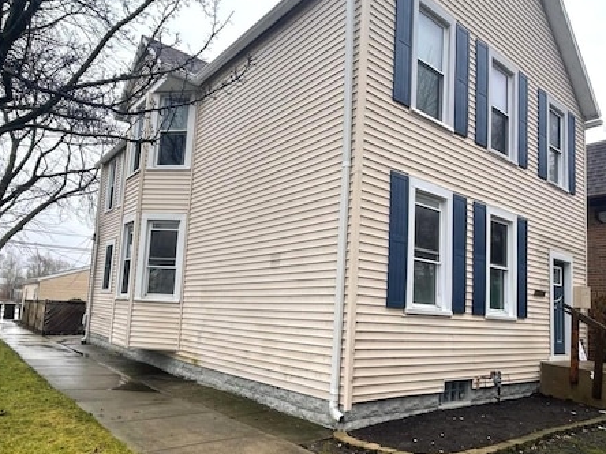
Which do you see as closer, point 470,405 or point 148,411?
point 148,411

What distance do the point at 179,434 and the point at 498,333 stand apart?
564cm

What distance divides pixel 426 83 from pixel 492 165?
212 cm

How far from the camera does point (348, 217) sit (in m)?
6.83

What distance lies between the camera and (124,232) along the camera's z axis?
12799mm

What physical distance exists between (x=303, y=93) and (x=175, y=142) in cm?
451

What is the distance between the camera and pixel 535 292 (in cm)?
1042

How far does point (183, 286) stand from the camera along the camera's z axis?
36.2 feet

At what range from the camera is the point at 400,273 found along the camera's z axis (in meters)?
7.26

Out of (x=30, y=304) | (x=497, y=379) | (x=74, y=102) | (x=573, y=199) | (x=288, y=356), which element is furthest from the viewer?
(x=30, y=304)

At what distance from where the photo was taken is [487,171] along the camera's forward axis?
9.28 metres

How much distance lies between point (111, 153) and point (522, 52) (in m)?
11.6

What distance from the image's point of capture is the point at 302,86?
8217 mm

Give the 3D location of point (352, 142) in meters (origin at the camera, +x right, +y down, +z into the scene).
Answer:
(0.65, -1.11, 6.94)

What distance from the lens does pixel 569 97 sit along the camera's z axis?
12280 millimetres

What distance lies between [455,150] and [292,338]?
3.91m

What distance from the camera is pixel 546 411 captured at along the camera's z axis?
8.63 m

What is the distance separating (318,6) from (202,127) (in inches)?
176

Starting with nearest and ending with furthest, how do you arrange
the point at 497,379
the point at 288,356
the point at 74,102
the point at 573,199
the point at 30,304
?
the point at 74,102
the point at 288,356
the point at 497,379
the point at 573,199
the point at 30,304

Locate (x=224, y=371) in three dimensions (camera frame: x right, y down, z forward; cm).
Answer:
(-131, 241, 915)

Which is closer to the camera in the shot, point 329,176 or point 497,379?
point 329,176

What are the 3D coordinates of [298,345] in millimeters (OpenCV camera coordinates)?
(-65, 1609, 7439)
